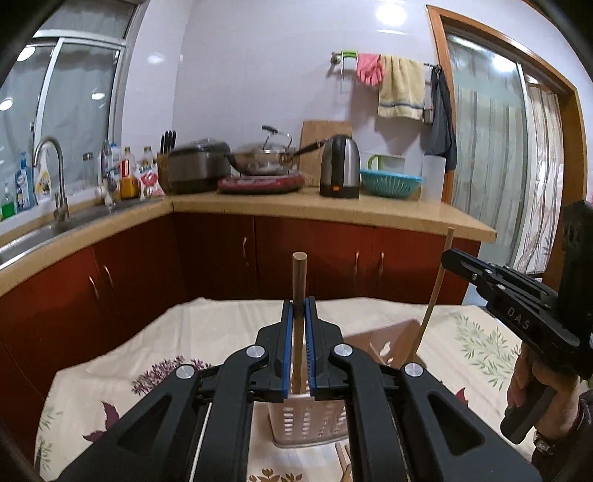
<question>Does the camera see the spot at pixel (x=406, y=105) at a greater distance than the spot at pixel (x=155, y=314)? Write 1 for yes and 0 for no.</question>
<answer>1</answer>
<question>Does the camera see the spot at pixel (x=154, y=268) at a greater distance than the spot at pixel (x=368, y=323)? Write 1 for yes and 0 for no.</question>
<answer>1</answer>
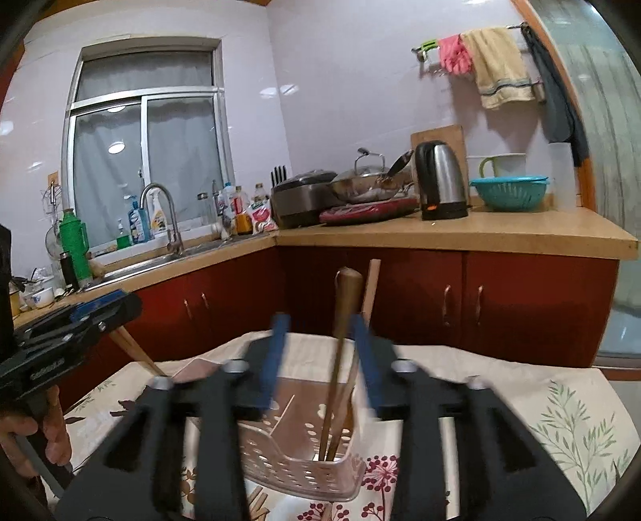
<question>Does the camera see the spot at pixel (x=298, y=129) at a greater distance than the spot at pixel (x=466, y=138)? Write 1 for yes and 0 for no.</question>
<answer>1</answer>
